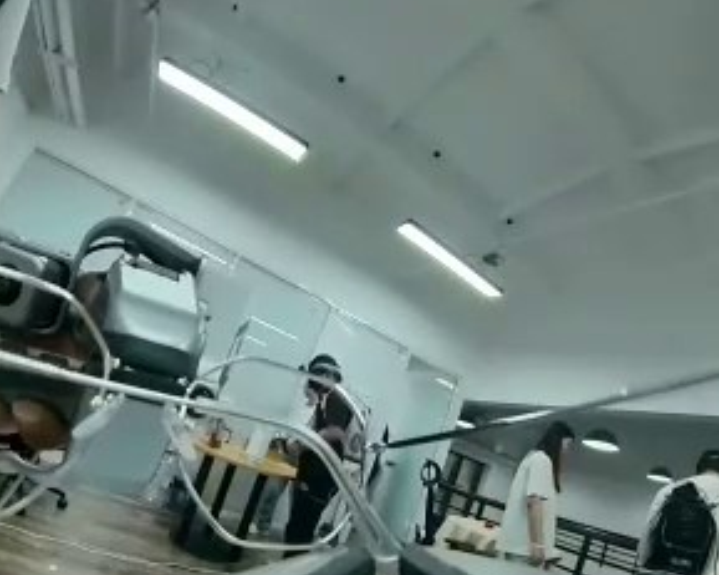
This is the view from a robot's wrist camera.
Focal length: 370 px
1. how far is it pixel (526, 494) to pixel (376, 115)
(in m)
3.43 m.
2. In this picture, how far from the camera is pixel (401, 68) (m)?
3.04 m.
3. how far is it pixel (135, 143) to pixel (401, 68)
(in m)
2.91 m.
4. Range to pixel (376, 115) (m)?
3.52 m.
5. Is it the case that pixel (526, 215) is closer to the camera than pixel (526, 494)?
Nope.
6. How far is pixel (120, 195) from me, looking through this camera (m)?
3.73 m.
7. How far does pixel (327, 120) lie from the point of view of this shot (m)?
3.77 m.
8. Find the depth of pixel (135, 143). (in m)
3.88 m.
